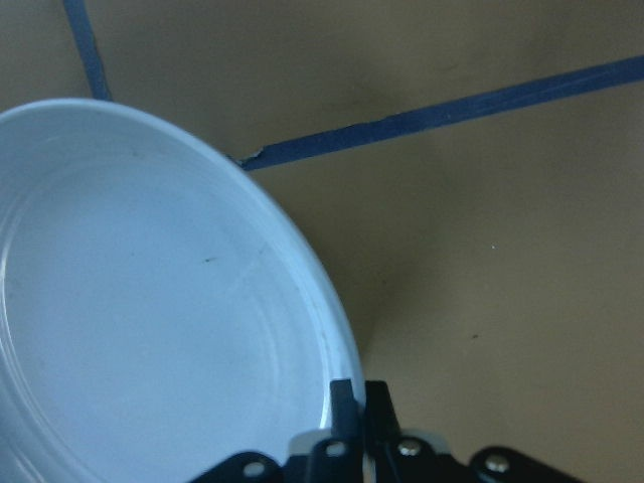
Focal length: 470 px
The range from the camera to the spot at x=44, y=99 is 9 in.
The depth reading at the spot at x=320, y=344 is 7 in.
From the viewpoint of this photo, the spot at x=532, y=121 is 8 in away.
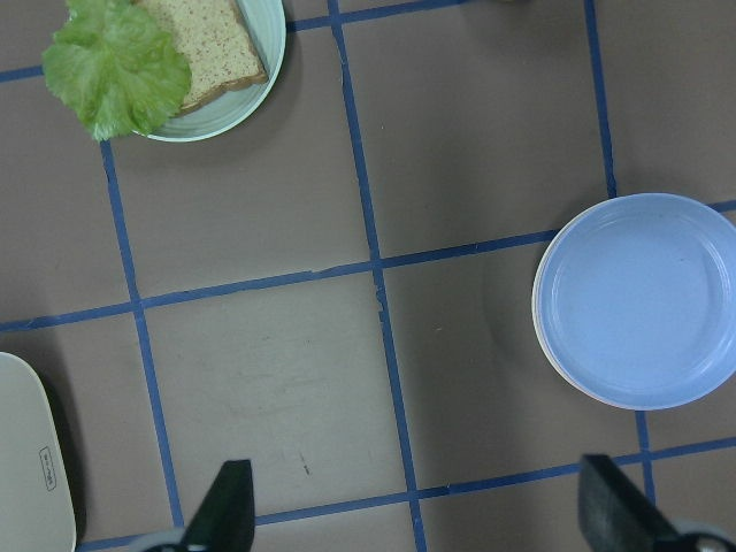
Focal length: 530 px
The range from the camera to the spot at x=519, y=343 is 21 in.
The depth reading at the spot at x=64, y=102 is 19 in.
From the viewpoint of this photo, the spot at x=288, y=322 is 21 in away.
